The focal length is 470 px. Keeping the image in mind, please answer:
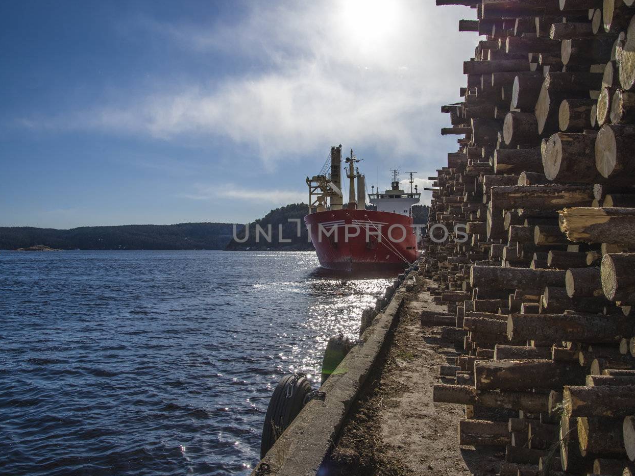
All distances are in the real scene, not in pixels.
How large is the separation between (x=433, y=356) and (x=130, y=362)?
9796 millimetres

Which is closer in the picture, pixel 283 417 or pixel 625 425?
pixel 625 425

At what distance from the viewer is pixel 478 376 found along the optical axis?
3.62 meters

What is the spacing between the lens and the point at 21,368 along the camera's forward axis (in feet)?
44.7

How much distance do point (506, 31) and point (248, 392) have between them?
859 cm

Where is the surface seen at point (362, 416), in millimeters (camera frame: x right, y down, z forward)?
(485, 1901, 4990)

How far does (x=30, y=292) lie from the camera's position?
37.0 meters

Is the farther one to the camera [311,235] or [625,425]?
[311,235]

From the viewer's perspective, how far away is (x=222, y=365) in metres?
12.9

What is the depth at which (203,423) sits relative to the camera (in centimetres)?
877

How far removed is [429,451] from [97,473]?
5.44 m

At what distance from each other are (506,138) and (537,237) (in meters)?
1.03

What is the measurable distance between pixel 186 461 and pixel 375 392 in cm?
352

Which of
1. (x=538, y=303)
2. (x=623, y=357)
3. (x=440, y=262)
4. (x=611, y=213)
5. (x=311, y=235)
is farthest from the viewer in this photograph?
(x=311, y=235)

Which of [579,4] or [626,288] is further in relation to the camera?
[579,4]

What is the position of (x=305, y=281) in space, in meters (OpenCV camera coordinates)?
(-0.98, 3.83, 41.01)

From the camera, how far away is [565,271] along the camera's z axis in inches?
139

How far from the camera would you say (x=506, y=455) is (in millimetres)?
3739

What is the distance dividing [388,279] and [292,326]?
69.9 ft

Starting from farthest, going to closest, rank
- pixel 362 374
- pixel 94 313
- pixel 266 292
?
pixel 266 292 > pixel 94 313 > pixel 362 374

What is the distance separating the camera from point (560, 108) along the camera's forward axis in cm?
341

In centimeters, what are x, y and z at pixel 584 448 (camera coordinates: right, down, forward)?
(147, 116, 249)

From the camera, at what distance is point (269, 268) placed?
69.1 m
